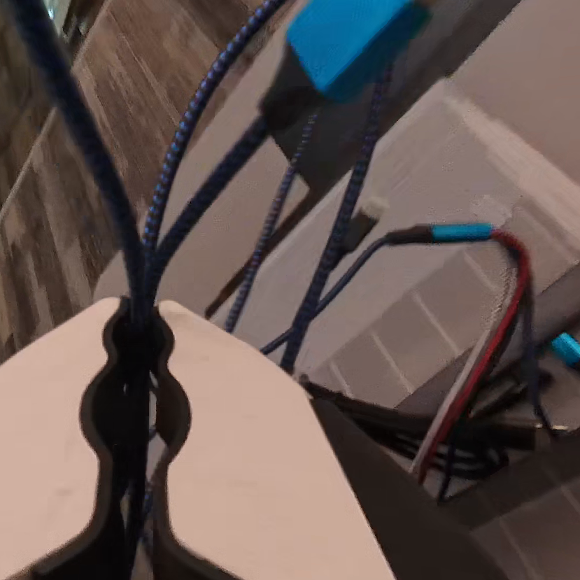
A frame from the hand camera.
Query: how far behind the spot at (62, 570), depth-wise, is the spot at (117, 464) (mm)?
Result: 57 mm
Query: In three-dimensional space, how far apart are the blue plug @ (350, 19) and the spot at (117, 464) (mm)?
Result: 96 mm
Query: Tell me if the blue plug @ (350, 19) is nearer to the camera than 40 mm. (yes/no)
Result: no
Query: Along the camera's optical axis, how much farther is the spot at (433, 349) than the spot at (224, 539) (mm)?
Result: 289 mm
